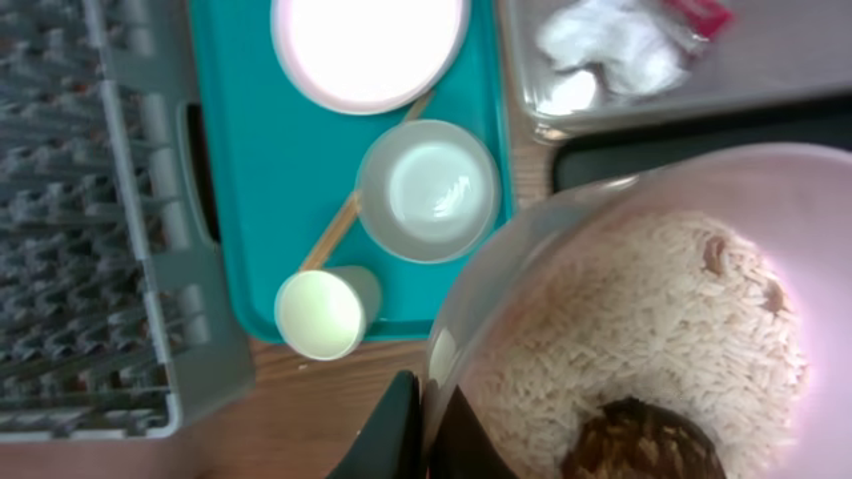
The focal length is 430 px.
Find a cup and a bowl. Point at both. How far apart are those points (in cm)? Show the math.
Cup: pixel (326, 298), depth ~ 35.5 cm
Bowl: pixel (427, 174), depth ~ 40.5 cm
Offset in the image plane ~ 13.7 cm
Depth offset = 40.5 - 35.5 = 5.0 cm
Total distance = sqrt(offset in the image plane**2 + depth offset**2) = sqrt(13.7**2 + 5.0**2) = 14.6 cm
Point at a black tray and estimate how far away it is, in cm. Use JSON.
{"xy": [617, 153], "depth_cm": 36.4}
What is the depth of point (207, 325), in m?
0.434
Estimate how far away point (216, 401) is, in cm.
43.4
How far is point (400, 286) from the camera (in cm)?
42.6
